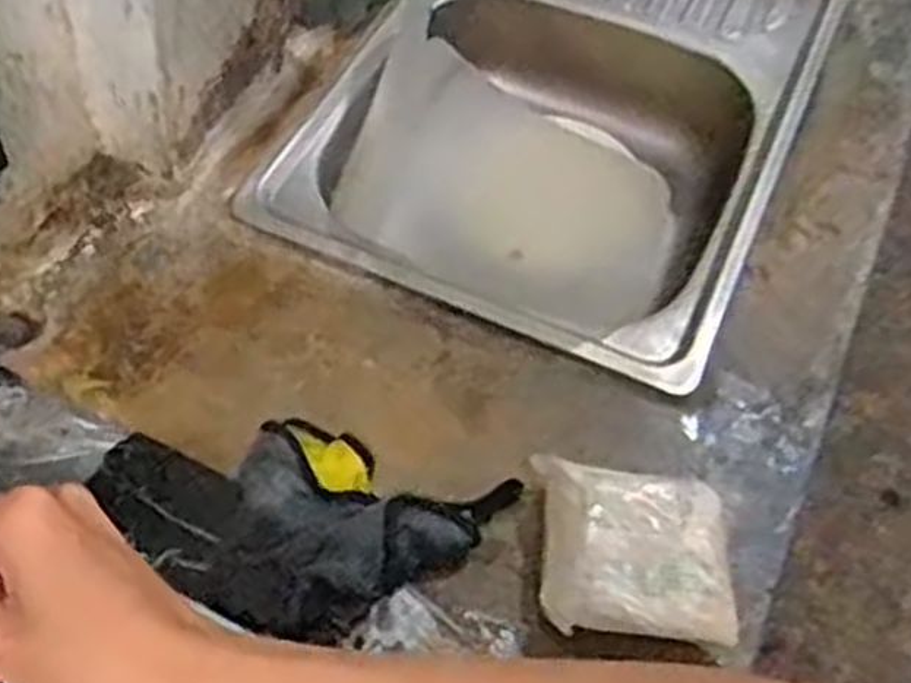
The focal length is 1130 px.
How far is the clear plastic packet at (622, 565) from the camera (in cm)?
71.1
